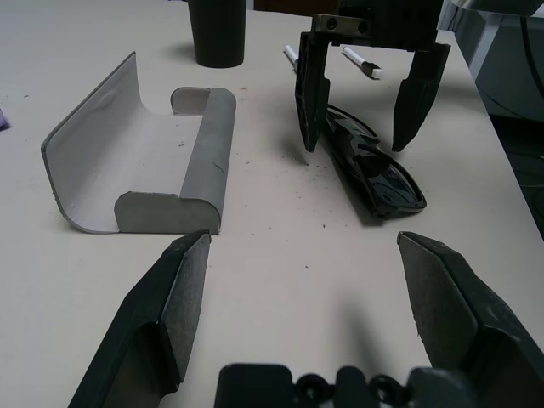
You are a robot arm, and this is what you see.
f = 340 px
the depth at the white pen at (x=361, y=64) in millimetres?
414 mm
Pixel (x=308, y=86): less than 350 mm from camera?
yes
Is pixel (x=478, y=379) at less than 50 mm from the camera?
no
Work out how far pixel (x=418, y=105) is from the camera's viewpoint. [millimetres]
230 mm
